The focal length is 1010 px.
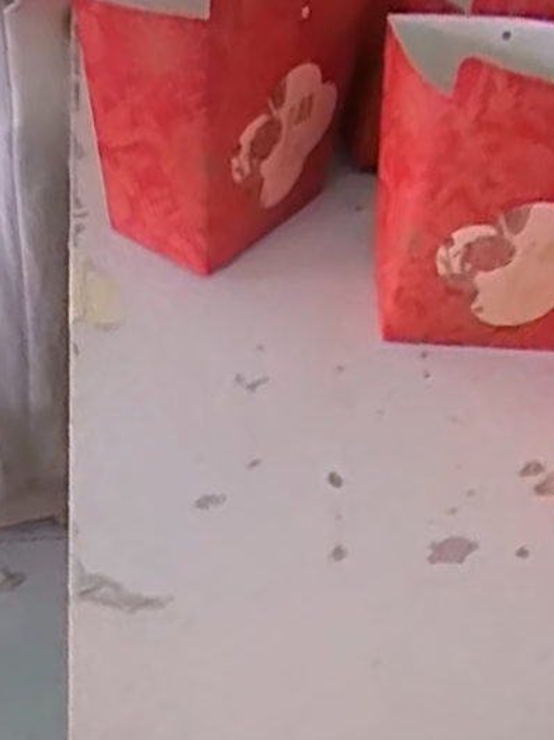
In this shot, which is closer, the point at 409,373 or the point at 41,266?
the point at 409,373

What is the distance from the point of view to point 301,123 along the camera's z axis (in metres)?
0.497

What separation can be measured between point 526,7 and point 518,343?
0.485ft

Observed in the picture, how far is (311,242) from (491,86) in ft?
0.561

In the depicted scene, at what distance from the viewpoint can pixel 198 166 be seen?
0.468 m

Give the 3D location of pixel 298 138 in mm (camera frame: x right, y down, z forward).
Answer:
(10, -113, 503)

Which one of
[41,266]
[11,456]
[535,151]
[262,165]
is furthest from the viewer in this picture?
[11,456]

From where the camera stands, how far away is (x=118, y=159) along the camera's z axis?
1.624ft

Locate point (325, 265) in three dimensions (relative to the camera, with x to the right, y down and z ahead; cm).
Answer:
(2.5, -5.4, 53.2)

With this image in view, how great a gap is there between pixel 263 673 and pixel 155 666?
39mm

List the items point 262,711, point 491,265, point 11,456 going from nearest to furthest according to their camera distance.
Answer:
point 262,711, point 491,265, point 11,456

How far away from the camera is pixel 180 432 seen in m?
0.435

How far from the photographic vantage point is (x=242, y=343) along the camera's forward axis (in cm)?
47.8

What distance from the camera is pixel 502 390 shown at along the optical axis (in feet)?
1.556

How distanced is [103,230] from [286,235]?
9.7 cm

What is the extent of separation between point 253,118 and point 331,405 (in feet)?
0.445

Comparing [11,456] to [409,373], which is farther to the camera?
[11,456]

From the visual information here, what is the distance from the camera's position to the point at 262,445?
1.442 ft

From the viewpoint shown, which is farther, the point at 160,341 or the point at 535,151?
the point at 160,341

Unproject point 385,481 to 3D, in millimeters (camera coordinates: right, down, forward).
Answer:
(46, 47, 427)

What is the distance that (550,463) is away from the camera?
1.462 ft

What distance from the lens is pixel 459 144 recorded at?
410 millimetres

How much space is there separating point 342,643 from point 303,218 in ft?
0.836
